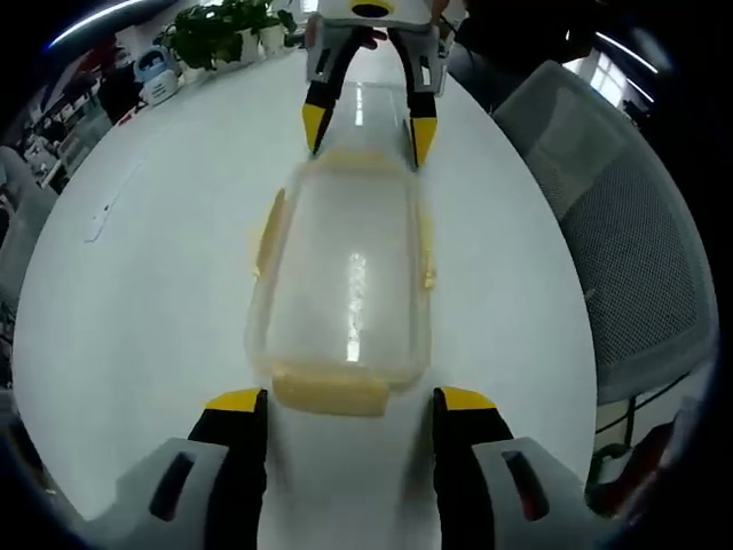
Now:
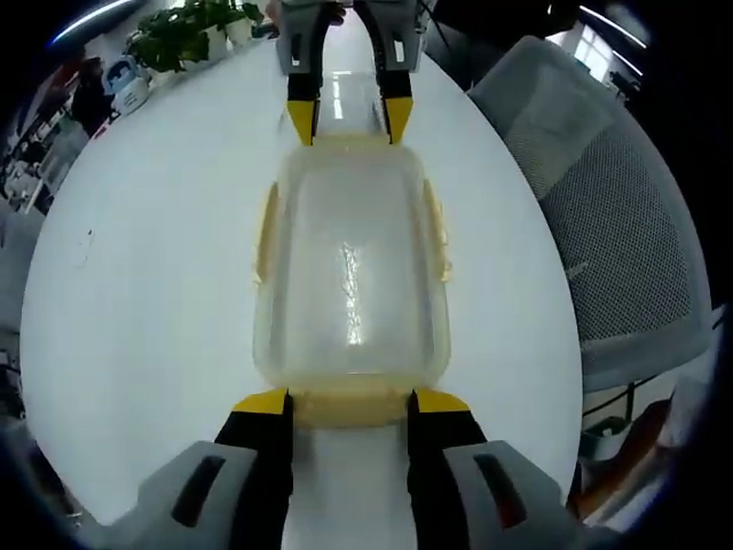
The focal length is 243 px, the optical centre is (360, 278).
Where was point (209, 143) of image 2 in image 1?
[236, 138]
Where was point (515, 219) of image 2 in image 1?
[534, 234]
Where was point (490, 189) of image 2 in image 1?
[511, 205]
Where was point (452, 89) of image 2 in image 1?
[475, 110]
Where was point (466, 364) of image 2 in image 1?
[487, 372]
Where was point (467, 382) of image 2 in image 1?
[487, 390]
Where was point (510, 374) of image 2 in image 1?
[528, 384]
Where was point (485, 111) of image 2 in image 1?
[505, 133]
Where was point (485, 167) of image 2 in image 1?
[506, 184]
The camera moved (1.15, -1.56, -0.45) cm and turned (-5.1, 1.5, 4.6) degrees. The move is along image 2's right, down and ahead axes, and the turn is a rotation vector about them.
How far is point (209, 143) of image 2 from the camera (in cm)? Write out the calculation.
Match in image 1: (236, 138)
Lens distortion: too large to triangulate
Estimated depth ≈ 22.2 cm
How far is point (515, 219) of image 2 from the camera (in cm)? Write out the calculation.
Match in image 1: (534, 234)
Lens distortion: too large to triangulate
Estimated depth ≈ 18.7 cm
